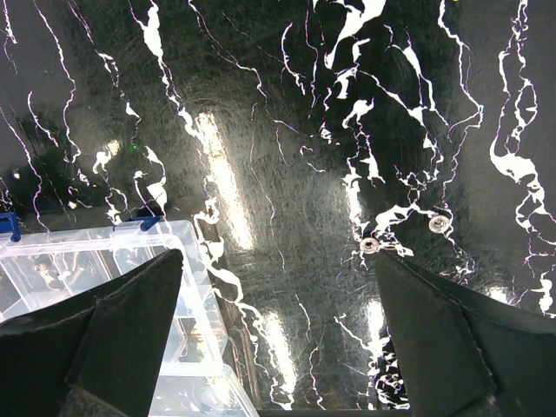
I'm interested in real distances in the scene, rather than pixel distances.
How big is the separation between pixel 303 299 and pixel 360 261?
0.060 metres

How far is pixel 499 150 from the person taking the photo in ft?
0.684

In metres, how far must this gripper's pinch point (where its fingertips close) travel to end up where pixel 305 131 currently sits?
0.104

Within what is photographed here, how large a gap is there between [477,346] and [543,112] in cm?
18.7

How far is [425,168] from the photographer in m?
0.220

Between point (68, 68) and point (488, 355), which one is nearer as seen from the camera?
point (488, 355)

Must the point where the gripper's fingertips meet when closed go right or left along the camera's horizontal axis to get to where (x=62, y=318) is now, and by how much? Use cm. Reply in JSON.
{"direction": "left", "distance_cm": 4.7}

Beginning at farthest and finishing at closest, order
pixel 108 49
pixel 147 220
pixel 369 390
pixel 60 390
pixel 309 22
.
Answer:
pixel 369 390 → pixel 147 220 → pixel 108 49 → pixel 309 22 → pixel 60 390

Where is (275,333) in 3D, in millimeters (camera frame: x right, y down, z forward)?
(-5, 109, 305)

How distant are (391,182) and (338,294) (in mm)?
102

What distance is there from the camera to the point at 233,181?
9.67 inches

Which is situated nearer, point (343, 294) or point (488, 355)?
point (488, 355)

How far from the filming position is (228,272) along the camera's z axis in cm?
28.3

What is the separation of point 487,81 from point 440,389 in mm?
178

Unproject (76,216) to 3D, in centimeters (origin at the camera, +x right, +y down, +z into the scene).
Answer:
(-17.1, 0.4, 28.2)

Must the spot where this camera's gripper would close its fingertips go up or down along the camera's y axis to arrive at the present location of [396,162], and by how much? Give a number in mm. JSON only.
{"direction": "up", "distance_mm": 52}

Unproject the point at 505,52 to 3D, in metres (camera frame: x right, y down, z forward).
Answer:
(0.124, -0.088, 0.186)

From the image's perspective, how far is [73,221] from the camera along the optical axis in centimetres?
28.5

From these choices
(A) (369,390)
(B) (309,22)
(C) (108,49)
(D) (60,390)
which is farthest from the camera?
(A) (369,390)

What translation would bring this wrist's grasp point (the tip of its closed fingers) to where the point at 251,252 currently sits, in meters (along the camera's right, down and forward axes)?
(-0.022, 0.012, 0.121)

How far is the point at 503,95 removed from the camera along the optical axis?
0.195m

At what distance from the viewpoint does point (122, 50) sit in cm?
21.7

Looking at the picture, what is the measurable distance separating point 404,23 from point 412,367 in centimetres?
17.6

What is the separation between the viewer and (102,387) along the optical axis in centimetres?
8.3

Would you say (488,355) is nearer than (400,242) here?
Yes

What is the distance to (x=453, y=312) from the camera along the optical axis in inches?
3.22

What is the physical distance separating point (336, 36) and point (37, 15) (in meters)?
0.191
